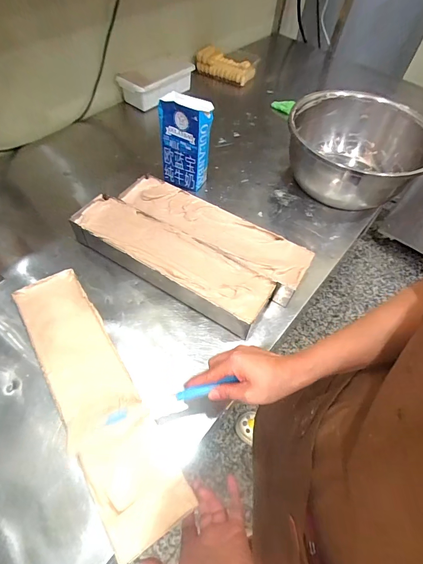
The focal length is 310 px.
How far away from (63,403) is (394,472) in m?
0.388

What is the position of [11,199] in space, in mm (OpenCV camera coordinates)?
(-566, -234, 883)

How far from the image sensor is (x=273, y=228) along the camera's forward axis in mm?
712

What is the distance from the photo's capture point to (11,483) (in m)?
0.420

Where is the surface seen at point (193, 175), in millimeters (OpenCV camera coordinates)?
(-41, -250, 734)

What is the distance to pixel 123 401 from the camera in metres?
0.418

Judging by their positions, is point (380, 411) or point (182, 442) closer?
point (380, 411)

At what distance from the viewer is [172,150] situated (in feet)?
2.309

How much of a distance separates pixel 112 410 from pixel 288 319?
0.337m

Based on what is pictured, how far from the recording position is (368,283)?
1627mm

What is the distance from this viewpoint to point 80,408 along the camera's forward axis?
416 mm

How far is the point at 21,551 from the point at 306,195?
829 mm

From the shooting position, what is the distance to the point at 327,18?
1.517 m

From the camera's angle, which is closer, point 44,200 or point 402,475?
point 402,475

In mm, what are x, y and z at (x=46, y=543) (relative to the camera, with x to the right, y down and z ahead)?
(-206, 326, 389)

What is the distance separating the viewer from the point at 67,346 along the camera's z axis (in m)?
0.470

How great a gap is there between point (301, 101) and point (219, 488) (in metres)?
1.211

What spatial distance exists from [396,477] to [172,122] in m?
0.689

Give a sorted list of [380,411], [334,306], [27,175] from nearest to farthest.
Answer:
[380,411] → [27,175] → [334,306]

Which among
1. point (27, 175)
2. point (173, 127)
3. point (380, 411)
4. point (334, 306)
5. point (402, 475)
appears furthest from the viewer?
point (334, 306)

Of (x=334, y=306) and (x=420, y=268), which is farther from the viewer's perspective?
(x=420, y=268)

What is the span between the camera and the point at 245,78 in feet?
3.502

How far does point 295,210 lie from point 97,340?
20.90 inches
